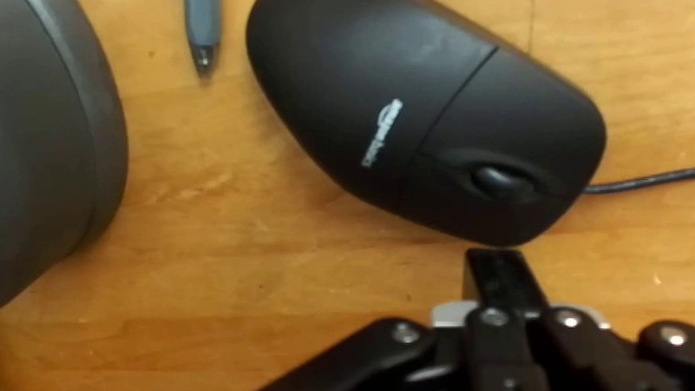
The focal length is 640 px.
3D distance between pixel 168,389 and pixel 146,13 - 7.6 in
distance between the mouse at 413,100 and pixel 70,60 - 4.5 in
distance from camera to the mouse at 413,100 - 6.4 in
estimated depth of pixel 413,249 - 8.9 in
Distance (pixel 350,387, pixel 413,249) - 4.9 in
